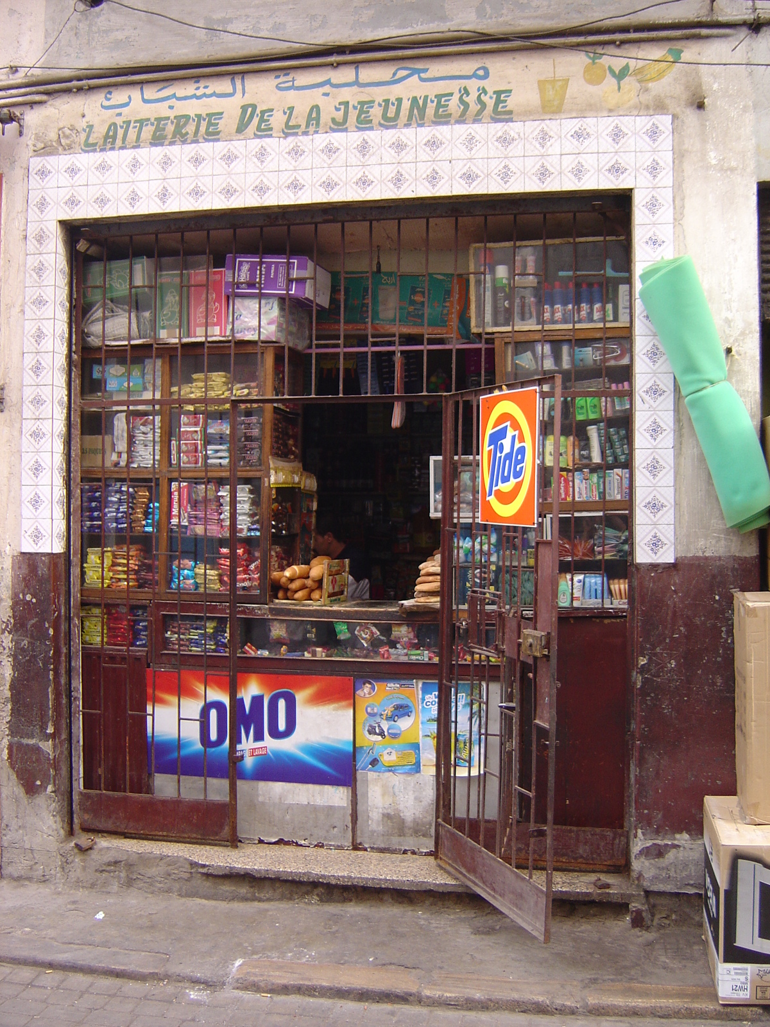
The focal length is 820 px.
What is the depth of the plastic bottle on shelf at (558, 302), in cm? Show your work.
Endpoints: (557, 280), (559, 324)
Real size ≈ 24.5 cm
Size in the image = √((559 − 557)² + (324 − 280)²) = 44 px
Distance = focal length × real size ÷ size in the image = 820 × 24.5 ÷ 44 = 456.6 cm
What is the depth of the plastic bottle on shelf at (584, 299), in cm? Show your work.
Endpoints: (585, 281), (585, 323)
Real size ≈ 23.2 cm
Size in the image = 323 − 281 = 42 px
Distance = focal length × real size ÷ size in the image = 820 × 23.2 ÷ 42 = 453.0 cm
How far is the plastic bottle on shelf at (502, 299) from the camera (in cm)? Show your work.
Endpoints: (502, 264), (502, 326)
Real size ≈ 35.8 cm
Size in the image = 326 − 264 = 62 px
Distance = focal length × real size ÷ size in the image = 820 × 35.8 ÷ 62 = 473.5 cm
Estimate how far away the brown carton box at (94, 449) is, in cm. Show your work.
Endpoints: (97, 434), (97, 468)
Real size ≈ 20.8 cm
Size in the image = 468 − 434 = 34 px
Distance = focal length × real size ÷ size in the image = 820 × 20.8 ÷ 34 = 501.6 cm
